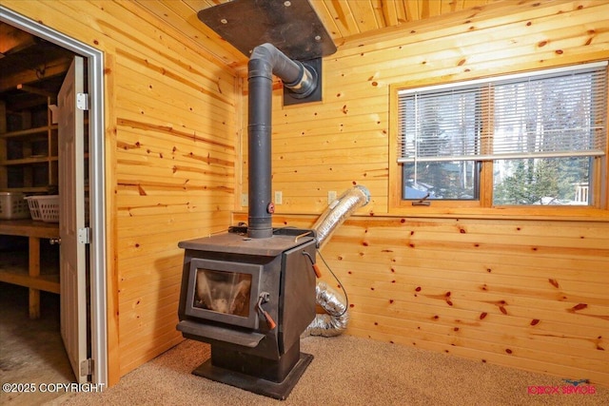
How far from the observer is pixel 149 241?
1918 millimetres

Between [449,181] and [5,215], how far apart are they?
4.00 m

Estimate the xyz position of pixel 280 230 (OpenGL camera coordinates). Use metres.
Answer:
(-0.16, -0.19, -1.89)

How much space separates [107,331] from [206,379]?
650mm

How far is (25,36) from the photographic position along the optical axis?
1899mm

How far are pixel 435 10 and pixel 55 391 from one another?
3.34m

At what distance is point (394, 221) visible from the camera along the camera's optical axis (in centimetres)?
213

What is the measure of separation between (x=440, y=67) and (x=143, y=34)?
2.05 meters

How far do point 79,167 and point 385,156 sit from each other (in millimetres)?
2022

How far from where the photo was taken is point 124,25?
5.70 ft

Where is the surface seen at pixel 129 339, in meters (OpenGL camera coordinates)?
(-1.11, -0.87, -1.79)

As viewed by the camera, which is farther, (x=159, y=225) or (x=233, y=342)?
(x=159, y=225)

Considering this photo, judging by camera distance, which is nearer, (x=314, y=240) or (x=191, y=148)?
(x=314, y=240)

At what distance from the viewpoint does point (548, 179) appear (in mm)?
1863

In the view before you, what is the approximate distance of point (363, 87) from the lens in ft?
7.30

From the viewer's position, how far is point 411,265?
2094mm

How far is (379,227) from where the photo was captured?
2.17 m

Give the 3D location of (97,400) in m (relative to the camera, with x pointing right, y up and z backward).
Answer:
(-1.14, -1.09, -1.54)

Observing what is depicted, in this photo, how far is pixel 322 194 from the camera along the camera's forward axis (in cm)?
238

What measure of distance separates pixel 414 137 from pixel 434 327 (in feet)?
4.63
